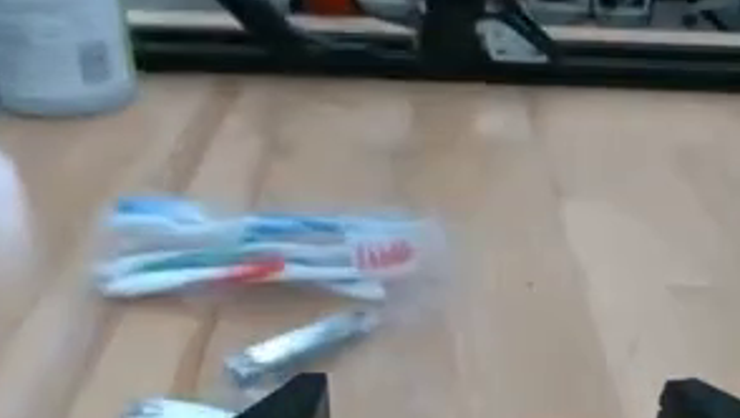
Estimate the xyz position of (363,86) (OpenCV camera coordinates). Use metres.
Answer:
(-0.004, -0.098, 0.672)

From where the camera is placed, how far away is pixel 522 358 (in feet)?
1.215

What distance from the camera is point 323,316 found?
1.303 feet

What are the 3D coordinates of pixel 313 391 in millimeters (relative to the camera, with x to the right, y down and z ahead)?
(-7, 22, 98)

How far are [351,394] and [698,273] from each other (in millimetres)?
211

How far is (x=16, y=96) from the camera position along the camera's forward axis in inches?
23.89

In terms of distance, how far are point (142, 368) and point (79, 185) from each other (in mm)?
195

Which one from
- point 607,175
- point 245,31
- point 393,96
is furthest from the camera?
point 245,31

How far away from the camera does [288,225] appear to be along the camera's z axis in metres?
0.437

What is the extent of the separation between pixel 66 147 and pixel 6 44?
9.1cm

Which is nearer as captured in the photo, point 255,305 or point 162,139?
point 255,305

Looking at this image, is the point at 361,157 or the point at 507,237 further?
the point at 361,157

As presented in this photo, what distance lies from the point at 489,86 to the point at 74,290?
388 millimetres

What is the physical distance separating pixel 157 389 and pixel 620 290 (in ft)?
0.773

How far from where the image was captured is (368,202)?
500mm

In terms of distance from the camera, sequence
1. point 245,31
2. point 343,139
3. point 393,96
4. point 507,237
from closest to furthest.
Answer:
1. point 507,237
2. point 343,139
3. point 393,96
4. point 245,31

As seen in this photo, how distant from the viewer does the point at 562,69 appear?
684mm

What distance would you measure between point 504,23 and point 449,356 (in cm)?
41.8

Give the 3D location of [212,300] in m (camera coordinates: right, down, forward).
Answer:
(-0.078, 0.046, 0.409)

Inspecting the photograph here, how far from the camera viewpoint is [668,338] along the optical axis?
38.4cm

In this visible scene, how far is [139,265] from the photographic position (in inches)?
16.24

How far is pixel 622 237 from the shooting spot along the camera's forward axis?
18.36 inches

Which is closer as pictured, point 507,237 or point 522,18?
point 507,237
